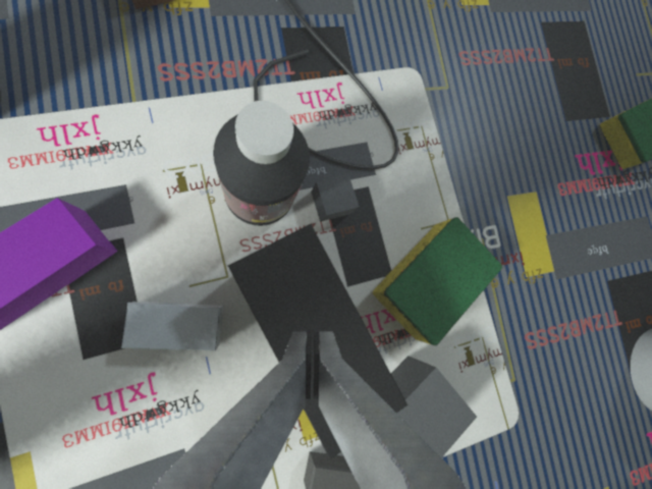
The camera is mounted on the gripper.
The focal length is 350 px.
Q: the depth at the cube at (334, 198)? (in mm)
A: 288 mm.
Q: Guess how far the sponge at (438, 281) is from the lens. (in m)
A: 0.291 m.
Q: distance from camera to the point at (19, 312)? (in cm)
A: 24.9 cm.
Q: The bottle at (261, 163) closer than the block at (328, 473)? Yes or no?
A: Yes.
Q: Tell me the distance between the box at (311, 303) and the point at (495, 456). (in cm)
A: 25.7 cm.
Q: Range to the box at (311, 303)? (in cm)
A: 20.3 cm.
